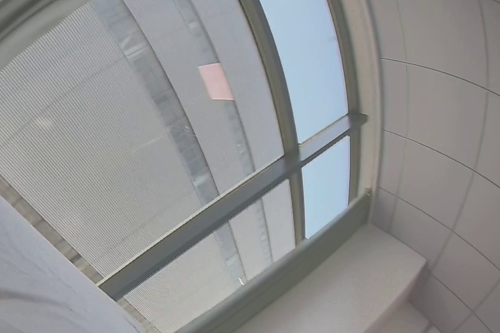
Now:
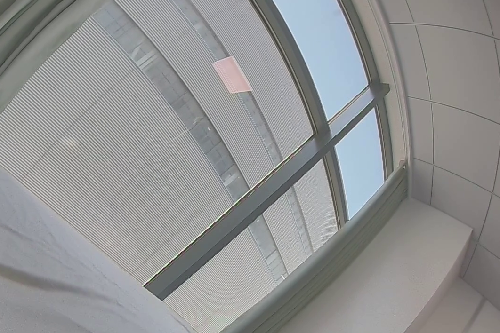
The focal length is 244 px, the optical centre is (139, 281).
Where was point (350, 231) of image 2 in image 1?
[307, 248]
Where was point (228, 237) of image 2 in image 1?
[188, 244]
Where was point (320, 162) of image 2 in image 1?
[286, 181]
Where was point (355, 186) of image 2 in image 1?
[317, 208]
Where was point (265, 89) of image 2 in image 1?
[246, 100]
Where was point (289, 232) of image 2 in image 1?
[252, 238]
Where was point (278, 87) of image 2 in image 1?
[260, 102]
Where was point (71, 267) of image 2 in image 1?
[26, 269]
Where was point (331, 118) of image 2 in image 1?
[304, 141]
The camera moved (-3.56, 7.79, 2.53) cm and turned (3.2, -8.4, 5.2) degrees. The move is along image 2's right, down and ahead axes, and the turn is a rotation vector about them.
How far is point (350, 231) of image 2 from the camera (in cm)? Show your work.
Match in image 1: (307, 248)
Lens distortion: too large to triangulate
Estimated depth ≈ 160.5 cm
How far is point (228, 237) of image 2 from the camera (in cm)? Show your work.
Match in image 1: (188, 244)
Lens distortion: small
Without the rotation = (188, 244) rotated by (-3.2, 8.4, -5.2) degrees = (223, 251)
Disparity in y = 251 − 237 = 14 px
Pixels from centre = 251 − 281 = -30 px
Depth = (focal length × move down − pixels from centre × move ahead) ÷ disparity = (244 × 7.79 − (-30) × 2.53) ÷ 14 = (1900.76 − (-75.9)) ÷ 14 = 1976.66 ÷ 14 = 141.2 cm
